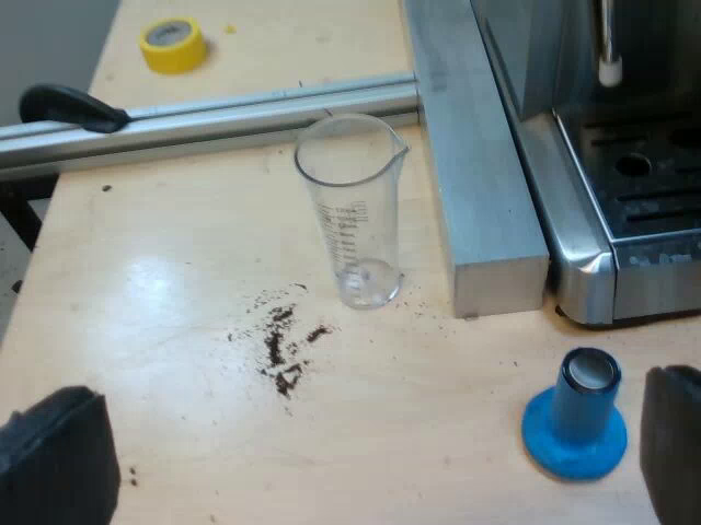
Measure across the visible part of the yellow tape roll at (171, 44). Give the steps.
Physical size ~ 5.4 cm
Edges: (144, 55), (202, 36)
Apparent size = sqrt((202 - 144)**2 + (55 - 36)**2) = 61 px
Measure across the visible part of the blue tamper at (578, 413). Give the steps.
Physical size ~ 4.6 cm
Edges: (524, 413), (619, 413)
Apparent size = 619 - 524 = 95 px
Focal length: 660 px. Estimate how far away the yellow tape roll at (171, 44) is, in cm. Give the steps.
Distance from the camera = focal length * physical size / apparent size = 660 * 5.4 / 61 = 58.4 cm
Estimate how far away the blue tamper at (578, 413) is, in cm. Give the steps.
Distance from the camera = focal length * physical size / apparent size = 660 * 4.6 / 95 = 32.0 cm
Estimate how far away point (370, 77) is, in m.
0.510
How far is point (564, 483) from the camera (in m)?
0.329
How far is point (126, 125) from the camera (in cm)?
50.6
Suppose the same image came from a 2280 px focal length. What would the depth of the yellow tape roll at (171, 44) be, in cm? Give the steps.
Distance from the camera = focal length * physical size / apparent size = 2280 * 5.4 / 61 = 201.8 cm
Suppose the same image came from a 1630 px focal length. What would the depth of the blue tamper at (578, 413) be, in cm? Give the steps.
Distance from the camera = focal length * physical size / apparent size = 1630 * 4.6 / 95 = 78.9 cm
